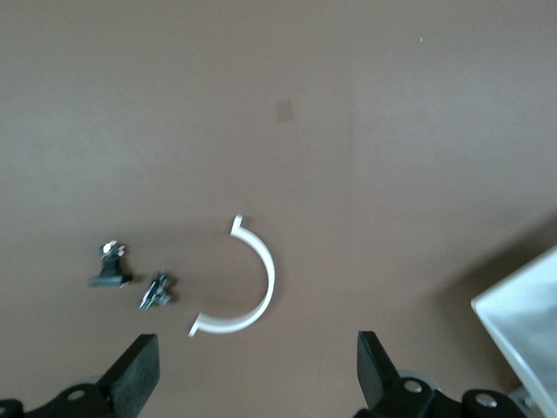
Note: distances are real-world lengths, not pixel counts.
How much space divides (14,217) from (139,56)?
31.5 centimetres

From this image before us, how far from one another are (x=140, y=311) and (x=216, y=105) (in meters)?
0.340

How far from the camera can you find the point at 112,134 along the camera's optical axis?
498mm

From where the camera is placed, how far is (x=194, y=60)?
1.579 ft

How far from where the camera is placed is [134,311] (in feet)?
1.748

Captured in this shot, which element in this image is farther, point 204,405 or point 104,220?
point 204,405

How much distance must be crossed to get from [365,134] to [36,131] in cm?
48.7

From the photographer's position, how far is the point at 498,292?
0.440m

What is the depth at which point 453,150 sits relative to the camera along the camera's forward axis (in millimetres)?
489

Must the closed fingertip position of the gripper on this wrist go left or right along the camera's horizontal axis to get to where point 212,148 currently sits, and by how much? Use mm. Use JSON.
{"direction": "left", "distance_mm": 90}

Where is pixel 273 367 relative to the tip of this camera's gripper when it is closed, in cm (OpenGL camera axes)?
(-0.2, -18.5, -37.5)

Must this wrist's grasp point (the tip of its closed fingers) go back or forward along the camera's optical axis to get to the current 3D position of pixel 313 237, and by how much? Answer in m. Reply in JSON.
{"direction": "forward", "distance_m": 0.347}

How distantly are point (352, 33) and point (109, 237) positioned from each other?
0.469 meters

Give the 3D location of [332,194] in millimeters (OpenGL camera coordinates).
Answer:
(77, 27, -502)

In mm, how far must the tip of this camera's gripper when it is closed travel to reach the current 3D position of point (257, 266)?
356

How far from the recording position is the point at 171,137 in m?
0.497

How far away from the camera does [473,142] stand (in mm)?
487

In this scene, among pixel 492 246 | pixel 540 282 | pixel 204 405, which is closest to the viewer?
pixel 540 282

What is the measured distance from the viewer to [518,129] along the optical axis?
1.583 feet

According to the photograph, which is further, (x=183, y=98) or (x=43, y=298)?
(x=43, y=298)

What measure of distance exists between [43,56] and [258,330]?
1.702 feet

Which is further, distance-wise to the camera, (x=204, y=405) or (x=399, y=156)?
(x=204, y=405)

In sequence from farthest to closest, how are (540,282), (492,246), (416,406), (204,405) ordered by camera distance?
1. (204,405)
2. (492,246)
3. (540,282)
4. (416,406)

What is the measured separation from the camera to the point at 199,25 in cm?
47.5

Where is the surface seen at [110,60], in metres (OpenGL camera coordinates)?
(-0.247, 0.220, -0.484)

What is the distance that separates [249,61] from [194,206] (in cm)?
22.6

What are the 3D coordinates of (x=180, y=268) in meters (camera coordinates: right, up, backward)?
(-0.156, -0.087, -0.522)
